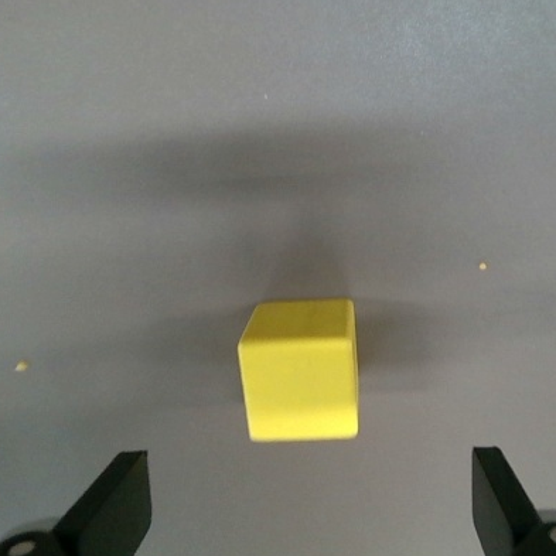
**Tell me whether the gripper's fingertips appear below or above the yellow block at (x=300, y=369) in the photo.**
Below.

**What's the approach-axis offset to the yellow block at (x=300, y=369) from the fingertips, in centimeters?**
7.4 cm.

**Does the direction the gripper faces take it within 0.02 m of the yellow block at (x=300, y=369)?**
Yes.

